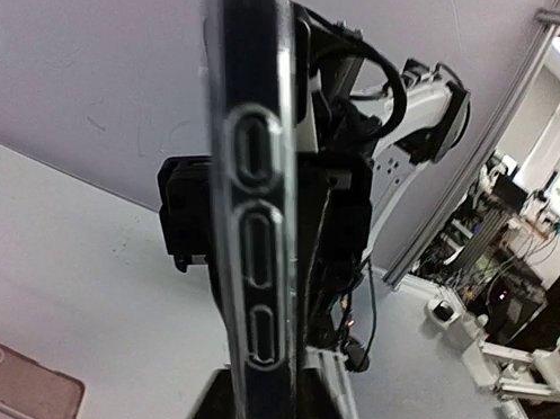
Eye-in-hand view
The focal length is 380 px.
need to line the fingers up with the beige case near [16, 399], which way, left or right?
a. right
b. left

b

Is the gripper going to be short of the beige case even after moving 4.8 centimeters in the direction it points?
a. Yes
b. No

a

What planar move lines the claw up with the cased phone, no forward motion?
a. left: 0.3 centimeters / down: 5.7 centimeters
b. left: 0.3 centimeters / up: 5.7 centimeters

b

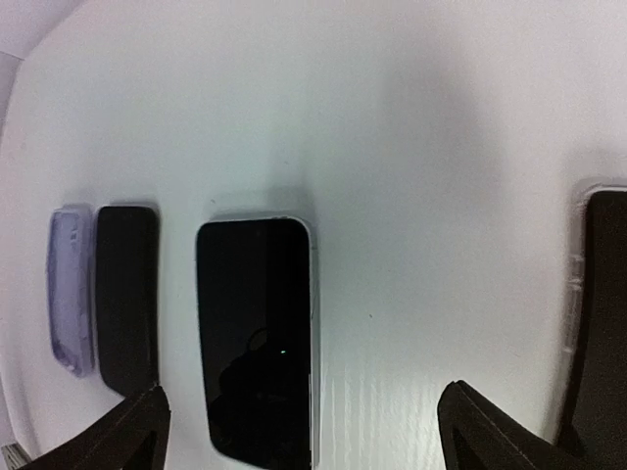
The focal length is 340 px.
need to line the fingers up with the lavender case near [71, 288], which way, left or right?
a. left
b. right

a

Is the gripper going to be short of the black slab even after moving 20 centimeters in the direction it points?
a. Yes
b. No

b

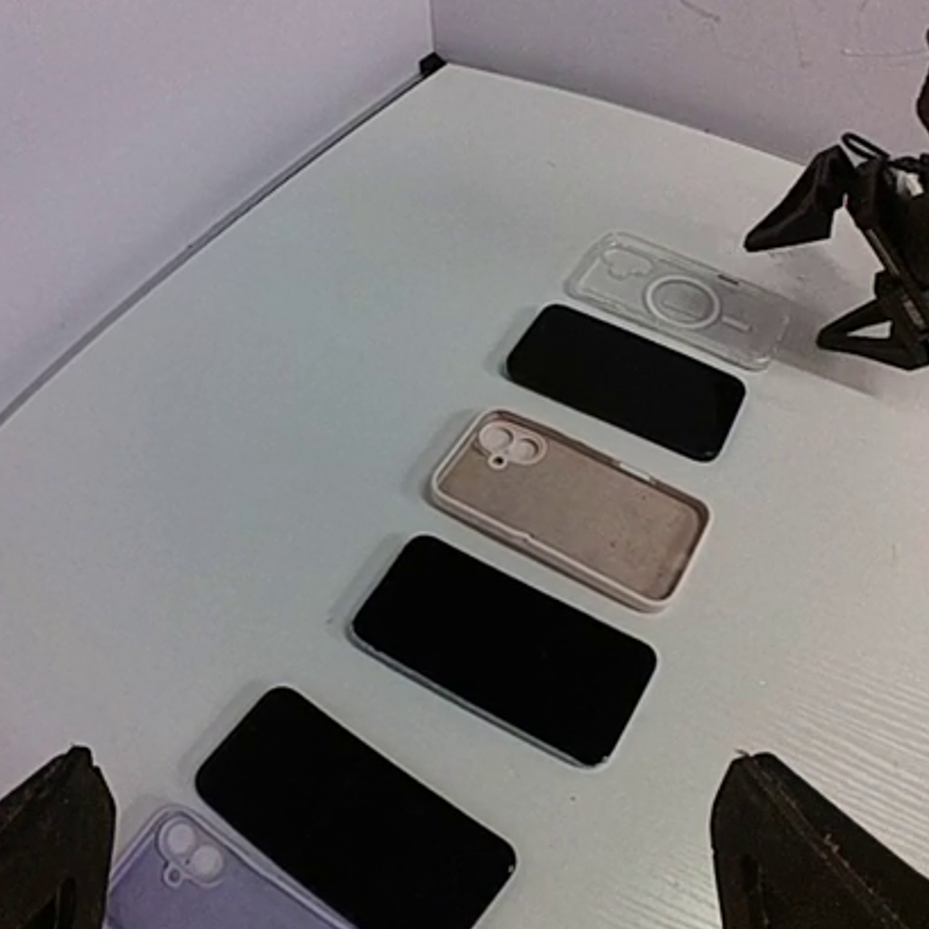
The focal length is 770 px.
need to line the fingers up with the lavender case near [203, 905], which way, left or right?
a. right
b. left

b

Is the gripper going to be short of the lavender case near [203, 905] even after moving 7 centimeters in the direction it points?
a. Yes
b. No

a

